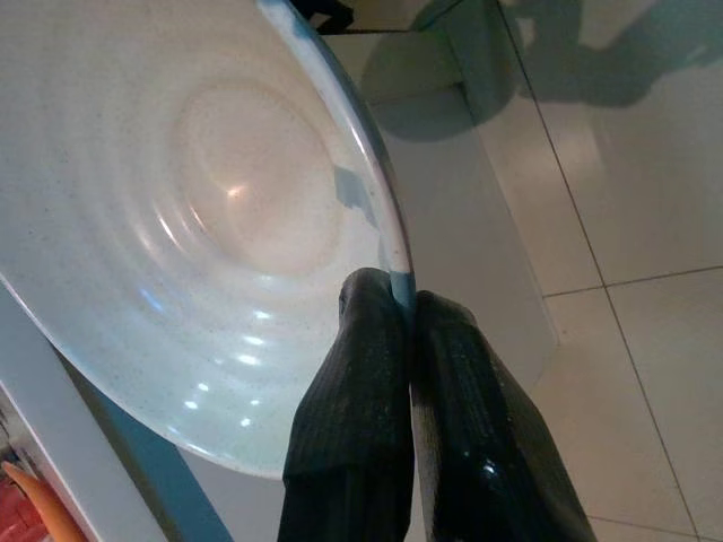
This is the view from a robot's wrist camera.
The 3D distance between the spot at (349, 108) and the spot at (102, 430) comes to 35.7 cm.
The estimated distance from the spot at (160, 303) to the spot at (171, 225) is 3.1 cm.
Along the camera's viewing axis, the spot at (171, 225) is 16.8 cm out.
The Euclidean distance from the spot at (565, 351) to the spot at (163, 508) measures 79.0 cm.
